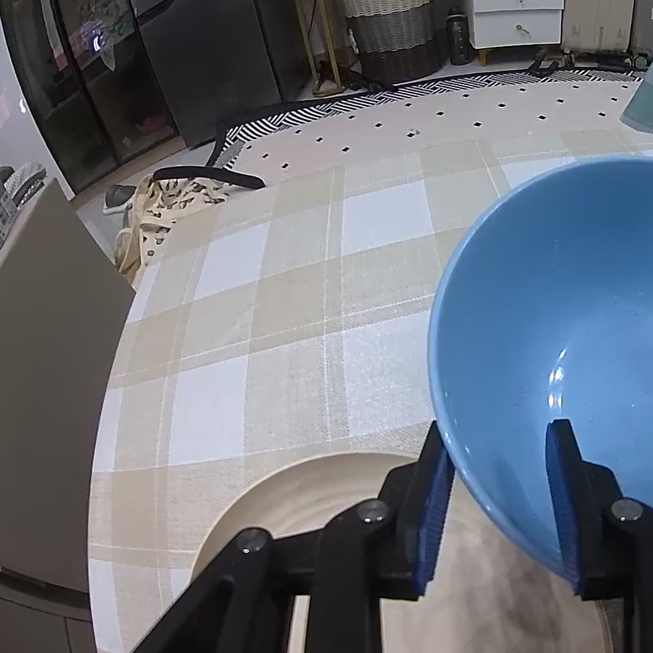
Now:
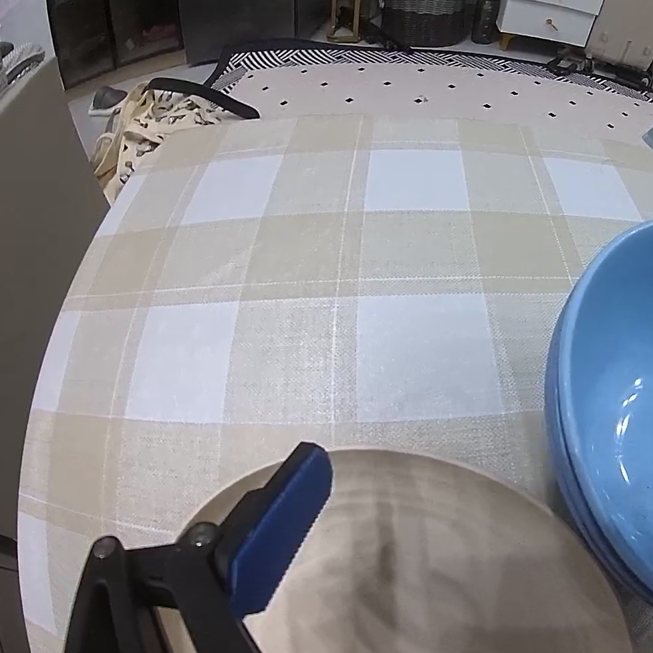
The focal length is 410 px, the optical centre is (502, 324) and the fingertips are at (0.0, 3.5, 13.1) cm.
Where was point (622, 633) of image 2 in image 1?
[592, 619]
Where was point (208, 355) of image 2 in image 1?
[227, 403]
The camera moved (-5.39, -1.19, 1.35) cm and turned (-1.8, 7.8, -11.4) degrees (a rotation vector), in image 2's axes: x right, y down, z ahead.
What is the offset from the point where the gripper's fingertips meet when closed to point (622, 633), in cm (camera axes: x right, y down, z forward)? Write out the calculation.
Same point in image 1: (592, 619)
Lens distortion: too large to triangulate
Depth ≈ 12.6 cm
Right of the camera ≈ 4.9 cm
Down from the camera ≈ 12.5 cm
Offset = (right, down, depth) − fingertips = (4.9, 12.5, 12.6) − (0.0, 3.5, 13.1) = (4.9, 9.0, -0.5) cm
Between the fingers? no
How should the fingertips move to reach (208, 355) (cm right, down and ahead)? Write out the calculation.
Same point in image 1: (227, 403)
Lens distortion: too large to triangulate
Depth ≈ 18.4 cm
Right of the camera ≈ -16.3 cm
Down from the camera ≈ 1.7 cm
Offset = (right, down, depth) − fingertips = (-16.3, 1.7, 18.4) − (0.0, 3.5, 13.1) = (-16.3, -1.8, 5.3) cm
Between the fingers? no
